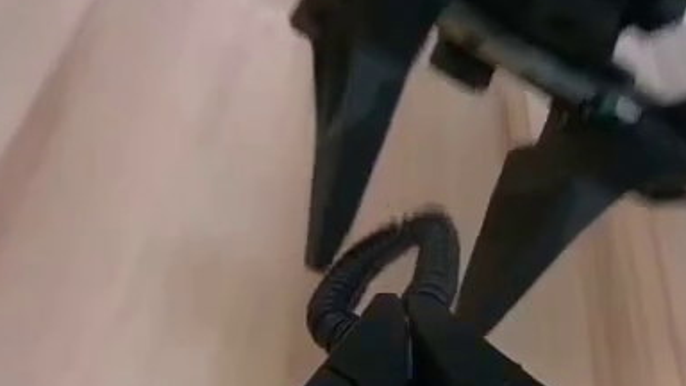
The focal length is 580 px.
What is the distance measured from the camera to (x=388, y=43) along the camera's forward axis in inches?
5.61

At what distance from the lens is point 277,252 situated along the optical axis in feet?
0.750

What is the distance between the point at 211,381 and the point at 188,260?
0.046 meters

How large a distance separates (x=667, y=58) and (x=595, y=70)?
0.309 m

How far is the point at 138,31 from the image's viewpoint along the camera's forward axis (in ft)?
0.885

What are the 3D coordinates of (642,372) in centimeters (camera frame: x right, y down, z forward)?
(13.5, 8.1, 25.3)

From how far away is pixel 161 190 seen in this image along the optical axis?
0.228 m

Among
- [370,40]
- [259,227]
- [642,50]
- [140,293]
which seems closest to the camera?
[370,40]

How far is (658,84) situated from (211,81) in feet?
0.996

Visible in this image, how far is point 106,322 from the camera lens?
193 millimetres

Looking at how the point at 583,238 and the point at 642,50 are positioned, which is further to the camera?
the point at 642,50

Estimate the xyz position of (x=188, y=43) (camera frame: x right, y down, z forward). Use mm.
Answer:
(-72, -69, 275)

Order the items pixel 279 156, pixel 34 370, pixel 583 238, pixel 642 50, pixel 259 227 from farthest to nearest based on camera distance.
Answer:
1. pixel 642 50
2. pixel 583 238
3. pixel 279 156
4. pixel 259 227
5. pixel 34 370

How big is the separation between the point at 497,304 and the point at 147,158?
0.492 ft

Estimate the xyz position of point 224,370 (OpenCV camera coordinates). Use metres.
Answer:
(-0.041, 0.061, 0.197)

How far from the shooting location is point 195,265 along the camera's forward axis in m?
0.215

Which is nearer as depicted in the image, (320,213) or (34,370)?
(320,213)

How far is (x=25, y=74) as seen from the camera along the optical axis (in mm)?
237

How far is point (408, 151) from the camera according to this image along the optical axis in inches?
11.11

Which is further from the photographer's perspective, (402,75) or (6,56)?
(6,56)

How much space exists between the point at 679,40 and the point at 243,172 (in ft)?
1.227

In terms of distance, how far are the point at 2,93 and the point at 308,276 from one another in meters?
0.139

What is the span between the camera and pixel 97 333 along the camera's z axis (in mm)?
191
